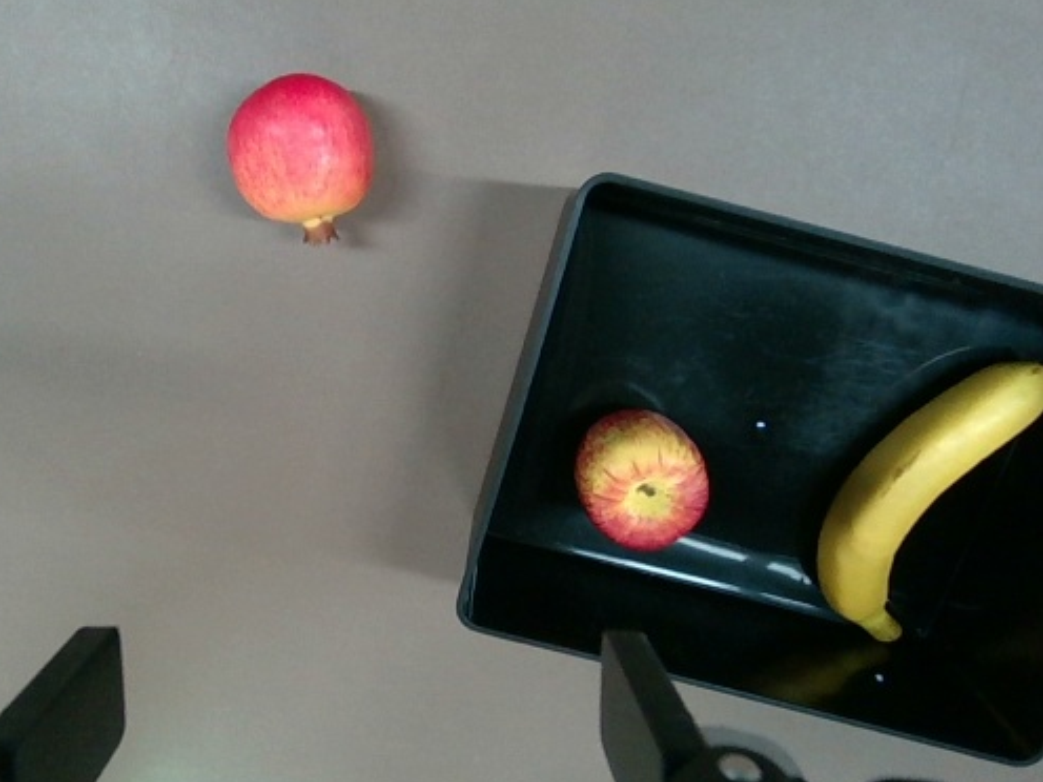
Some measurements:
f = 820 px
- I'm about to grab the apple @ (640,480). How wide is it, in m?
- 0.077m.
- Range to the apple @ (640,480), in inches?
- 17.2in.
